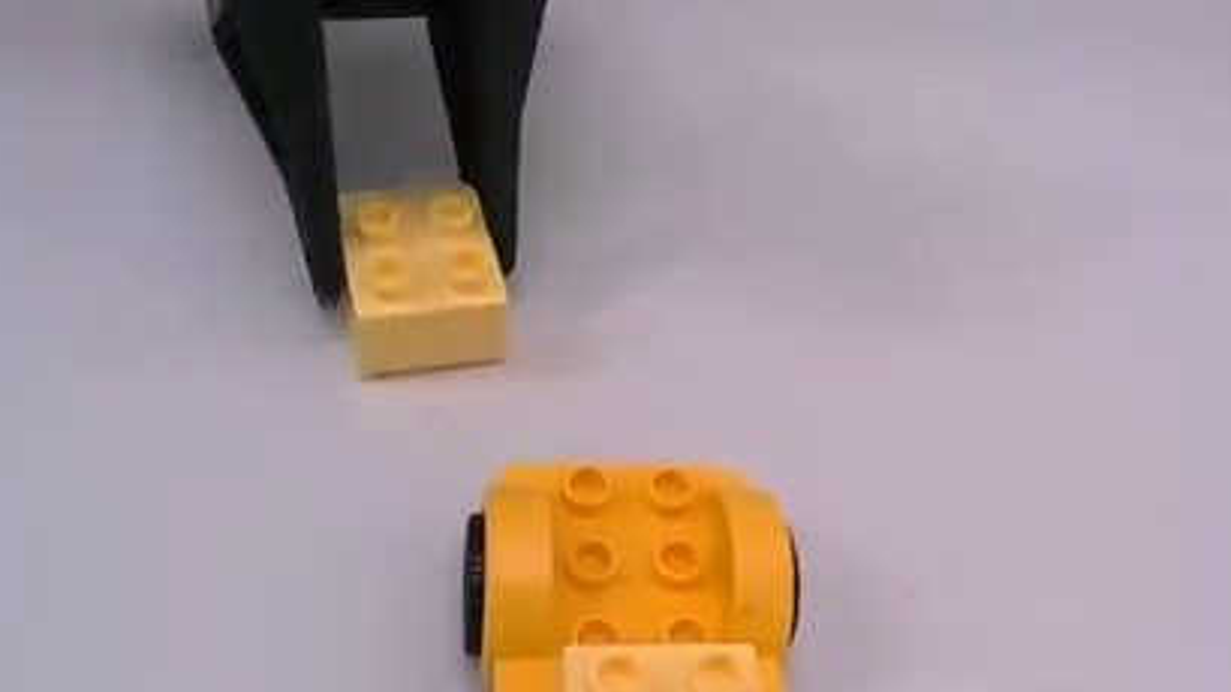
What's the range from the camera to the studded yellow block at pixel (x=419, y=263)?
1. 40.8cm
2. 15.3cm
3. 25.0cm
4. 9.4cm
3
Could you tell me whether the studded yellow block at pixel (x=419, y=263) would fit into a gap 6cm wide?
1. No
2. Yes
2
